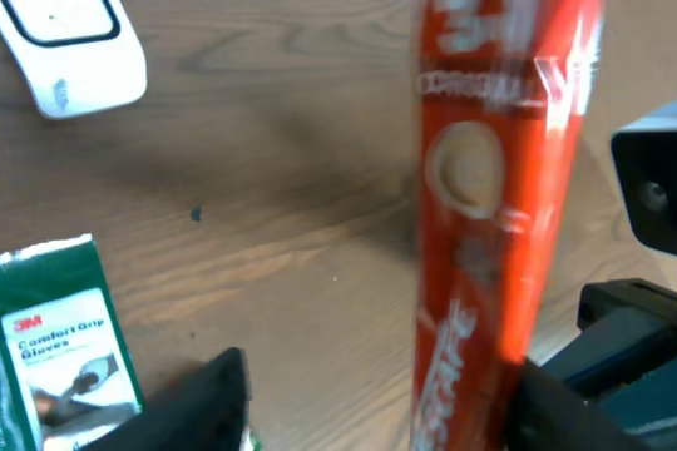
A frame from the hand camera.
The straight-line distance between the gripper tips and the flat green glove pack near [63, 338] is 30.2cm.
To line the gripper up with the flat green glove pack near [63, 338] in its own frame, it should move 22.5cm left and 13.0cm down.
